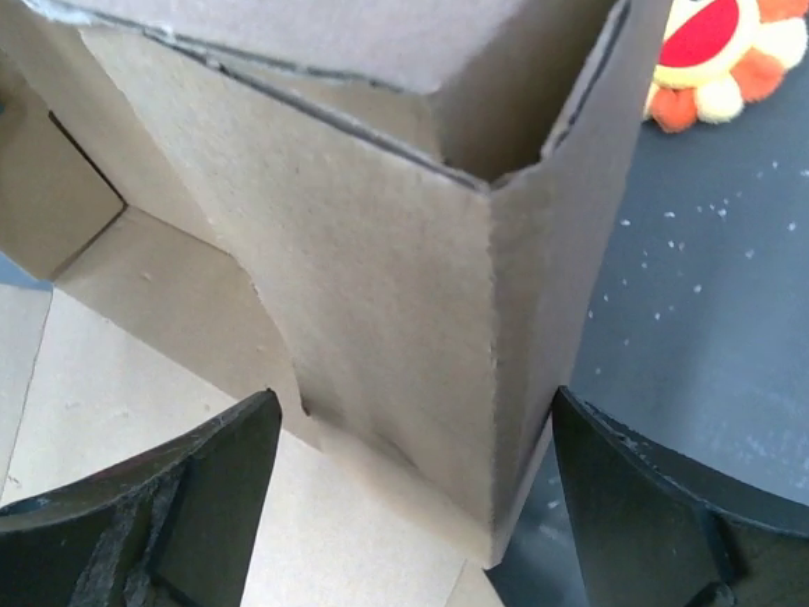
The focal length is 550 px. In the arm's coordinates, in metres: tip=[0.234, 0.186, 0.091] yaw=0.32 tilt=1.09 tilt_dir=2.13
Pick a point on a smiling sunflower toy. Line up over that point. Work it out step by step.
Smiling sunflower toy: pixel (731, 45)
Going straight down, the gripper lands at: (495, 408)
Gap right in the image ≈ 0.091 m
Gap up in the image ≈ 0.120 m
Image right, in the arm's axes = (cos(yaw), sin(yaw)) = (cos(0.32), sin(0.32)) = (0.949, 0.315)
Image up, in the arm's axes = (-sin(yaw), cos(yaw)) = (-0.315, 0.949)
Move = gap right × image right + gap up × image up = 0.091 × (0.949, 0.315) + 0.120 × (-0.315, 0.949) = (0.049, 0.143) m
New position = tip + move = (0.234, 0.186) + (0.049, 0.143) = (0.283, 0.329) m
Distance to move = √(0.049² + 0.143²) = 0.151 m
Lined up to begin with (within 0.02 m)? 0.151 ≥ 0.02, so no
